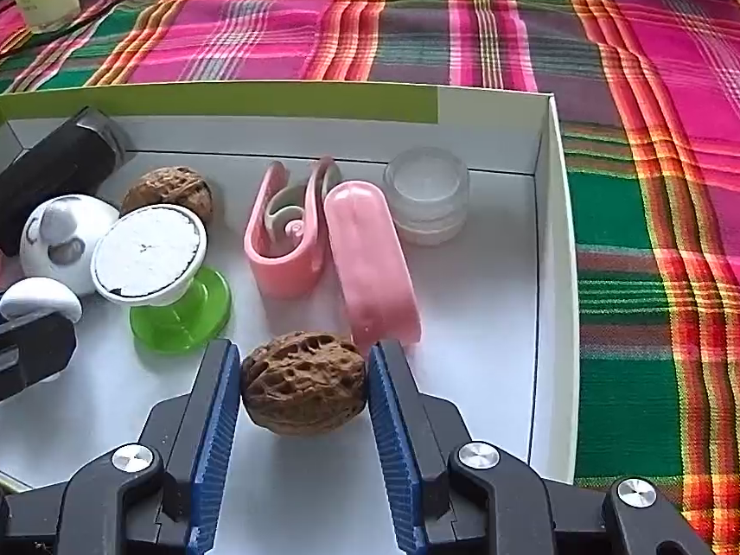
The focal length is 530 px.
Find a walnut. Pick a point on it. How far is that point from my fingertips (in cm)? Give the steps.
Where the fingertips would meet: pixel (301, 369), depth ≈ 12.9 cm
Walnut: pixel (303, 382), depth ≈ 11.4 cm
Forward = object depth - fingertip depth = 11.4 - 12.9 = -1.5 cm
Right of the fingertips ≈ 0.0 cm
Down from the fingertips ≈ -0.1 cm
Distance = √(forward² + right² + down²) = √((-1.5)² + 0.0² + (-0.1)²) = 1.5 cm
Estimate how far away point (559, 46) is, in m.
0.23
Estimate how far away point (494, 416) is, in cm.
12.3
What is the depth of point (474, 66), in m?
0.23
